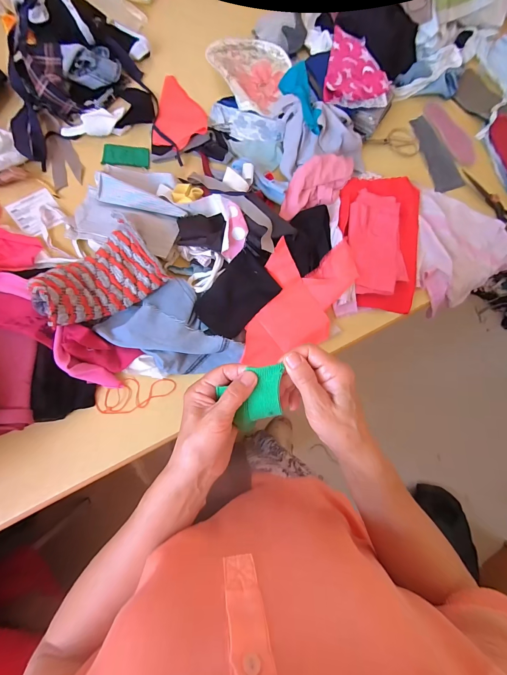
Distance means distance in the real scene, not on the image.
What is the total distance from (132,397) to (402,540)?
0.496 metres

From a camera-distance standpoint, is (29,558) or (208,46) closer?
(29,558)

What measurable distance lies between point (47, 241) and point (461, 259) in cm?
95.3

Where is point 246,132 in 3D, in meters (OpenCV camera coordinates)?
(-0.018, -0.510, 0.734)

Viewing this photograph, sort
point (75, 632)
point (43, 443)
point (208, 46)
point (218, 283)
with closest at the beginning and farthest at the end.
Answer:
1. point (75, 632)
2. point (218, 283)
3. point (43, 443)
4. point (208, 46)

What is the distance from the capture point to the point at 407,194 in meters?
0.725

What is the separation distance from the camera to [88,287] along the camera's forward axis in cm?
53.6

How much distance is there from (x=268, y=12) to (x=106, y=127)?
0.566 metres

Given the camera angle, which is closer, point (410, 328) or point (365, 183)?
point (365, 183)

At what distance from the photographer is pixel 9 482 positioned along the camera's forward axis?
63.8cm

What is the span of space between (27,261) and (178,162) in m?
0.392

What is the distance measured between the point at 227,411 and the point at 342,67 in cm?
88.1

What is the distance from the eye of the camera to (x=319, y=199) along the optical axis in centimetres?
70.0

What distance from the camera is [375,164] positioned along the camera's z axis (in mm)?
782

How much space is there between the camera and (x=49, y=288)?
0.473 meters

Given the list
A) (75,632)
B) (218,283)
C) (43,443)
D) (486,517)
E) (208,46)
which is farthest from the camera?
(486,517)

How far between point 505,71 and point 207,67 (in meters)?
0.851

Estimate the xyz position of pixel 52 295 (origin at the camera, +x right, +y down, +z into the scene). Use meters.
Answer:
(-0.324, -0.067, 0.475)

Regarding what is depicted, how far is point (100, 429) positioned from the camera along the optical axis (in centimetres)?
79.1

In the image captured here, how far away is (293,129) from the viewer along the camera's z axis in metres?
0.695

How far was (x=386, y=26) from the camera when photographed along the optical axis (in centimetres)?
71.7

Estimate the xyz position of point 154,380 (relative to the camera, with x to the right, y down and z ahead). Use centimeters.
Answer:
(-20.0, 8.7, 60.1)

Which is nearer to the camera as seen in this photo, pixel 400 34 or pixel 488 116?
pixel 400 34
